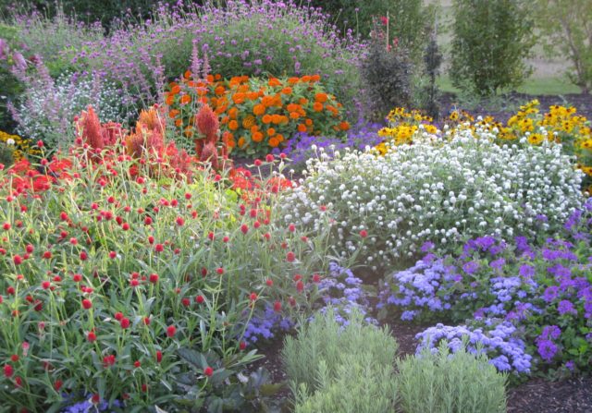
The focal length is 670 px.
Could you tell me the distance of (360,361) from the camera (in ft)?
9.36

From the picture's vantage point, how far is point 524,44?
11.3 m

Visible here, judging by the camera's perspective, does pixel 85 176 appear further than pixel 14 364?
Yes

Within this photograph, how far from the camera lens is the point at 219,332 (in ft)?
10.8

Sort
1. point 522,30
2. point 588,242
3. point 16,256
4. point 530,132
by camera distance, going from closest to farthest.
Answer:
point 16,256, point 588,242, point 530,132, point 522,30

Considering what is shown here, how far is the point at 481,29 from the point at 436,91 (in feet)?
10.8

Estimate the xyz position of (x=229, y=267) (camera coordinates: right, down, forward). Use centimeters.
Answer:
(-32, 29, 320)

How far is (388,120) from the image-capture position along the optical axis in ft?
24.2

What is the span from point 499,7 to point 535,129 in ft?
18.7

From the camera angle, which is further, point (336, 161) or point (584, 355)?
point (336, 161)

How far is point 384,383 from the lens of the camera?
8.52ft

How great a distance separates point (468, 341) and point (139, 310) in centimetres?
156

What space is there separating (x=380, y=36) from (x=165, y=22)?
3.55 metres

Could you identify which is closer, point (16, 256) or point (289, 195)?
point (16, 256)

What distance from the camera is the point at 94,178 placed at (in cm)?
377

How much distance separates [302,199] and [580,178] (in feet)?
7.10

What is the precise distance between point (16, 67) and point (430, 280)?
20.7ft

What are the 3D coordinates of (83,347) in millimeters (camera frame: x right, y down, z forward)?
(-854, 569, 2693)

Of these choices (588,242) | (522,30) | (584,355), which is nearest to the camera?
(584,355)

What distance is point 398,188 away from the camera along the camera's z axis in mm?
4715

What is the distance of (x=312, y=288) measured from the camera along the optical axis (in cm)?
365

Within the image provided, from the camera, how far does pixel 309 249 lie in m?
4.08

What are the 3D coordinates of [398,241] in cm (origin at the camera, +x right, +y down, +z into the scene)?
(64, 22, 420)
